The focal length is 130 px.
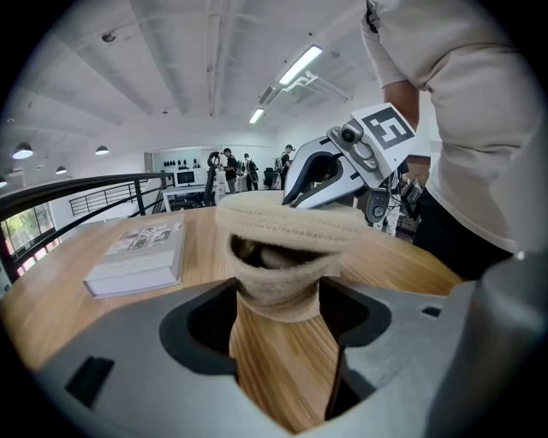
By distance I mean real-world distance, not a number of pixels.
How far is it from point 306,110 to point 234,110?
2.71m

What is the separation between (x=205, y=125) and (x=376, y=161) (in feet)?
20.22

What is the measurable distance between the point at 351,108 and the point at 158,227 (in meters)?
3.73

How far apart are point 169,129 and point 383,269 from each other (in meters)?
6.61

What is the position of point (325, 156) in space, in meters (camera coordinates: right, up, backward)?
(0.067, 0.083, -0.161)

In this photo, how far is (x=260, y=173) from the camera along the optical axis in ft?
18.91

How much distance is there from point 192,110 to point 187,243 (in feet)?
19.97

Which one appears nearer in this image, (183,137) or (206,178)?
(206,178)

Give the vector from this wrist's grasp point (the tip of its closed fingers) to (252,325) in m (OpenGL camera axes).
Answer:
(-0.037, -0.077, -0.017)

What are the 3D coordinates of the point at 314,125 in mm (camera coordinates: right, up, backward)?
(1146, 2742, -3314)

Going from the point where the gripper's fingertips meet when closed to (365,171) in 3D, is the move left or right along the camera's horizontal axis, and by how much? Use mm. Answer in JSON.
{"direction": "right", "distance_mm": 109}

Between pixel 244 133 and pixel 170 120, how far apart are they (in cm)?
310.1

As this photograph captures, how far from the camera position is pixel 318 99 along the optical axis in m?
2.86

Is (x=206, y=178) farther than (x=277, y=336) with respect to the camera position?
Yes

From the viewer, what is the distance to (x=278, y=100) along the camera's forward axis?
3.24m

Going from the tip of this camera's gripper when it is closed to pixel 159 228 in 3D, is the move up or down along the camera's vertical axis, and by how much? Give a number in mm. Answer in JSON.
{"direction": "up", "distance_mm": 25}

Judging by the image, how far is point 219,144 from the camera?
4.69 m

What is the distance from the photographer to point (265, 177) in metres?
5.74

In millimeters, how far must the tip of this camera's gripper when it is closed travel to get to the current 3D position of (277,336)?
82

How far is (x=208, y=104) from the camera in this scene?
3.38m

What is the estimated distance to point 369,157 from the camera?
135 millimetres

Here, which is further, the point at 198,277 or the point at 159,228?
the point at 159,228

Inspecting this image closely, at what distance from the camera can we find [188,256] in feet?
0.76

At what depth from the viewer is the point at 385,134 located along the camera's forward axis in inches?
4.49

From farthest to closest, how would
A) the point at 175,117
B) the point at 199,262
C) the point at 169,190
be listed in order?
the point at 175,117 > the point at 169,190 > the point at 199,262

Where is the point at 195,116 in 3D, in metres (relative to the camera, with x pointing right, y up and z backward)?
(-3.178, 3.969, -3.863)

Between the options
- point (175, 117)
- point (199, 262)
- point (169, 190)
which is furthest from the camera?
point (175, 117)
